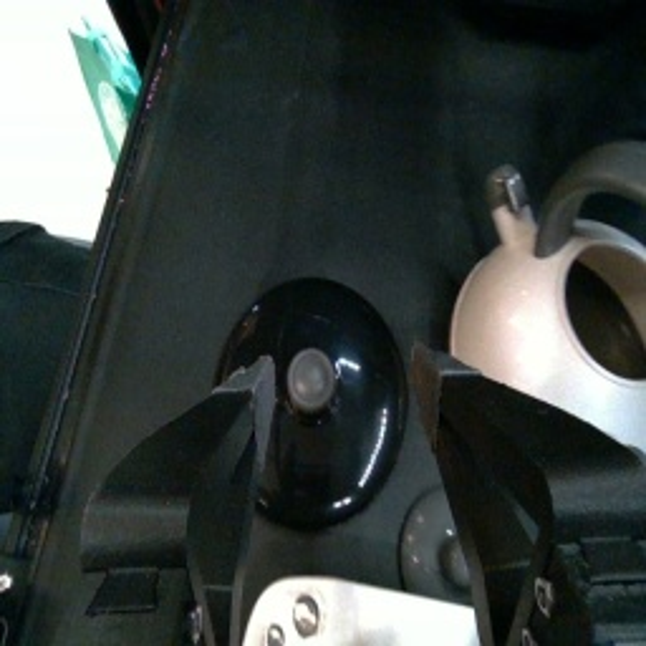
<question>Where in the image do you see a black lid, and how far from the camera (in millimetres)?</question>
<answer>316,427, 236 millimeters</answer>
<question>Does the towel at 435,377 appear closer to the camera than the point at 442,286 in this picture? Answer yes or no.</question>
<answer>I can't spot any towel.</answer>
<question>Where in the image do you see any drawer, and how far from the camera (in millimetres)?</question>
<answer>I'd need a view that shows the drawer, and this one doesn't.</answer>
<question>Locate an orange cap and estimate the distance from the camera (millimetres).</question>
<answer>I don't see the orange cap anywhere in the frame.</answer>
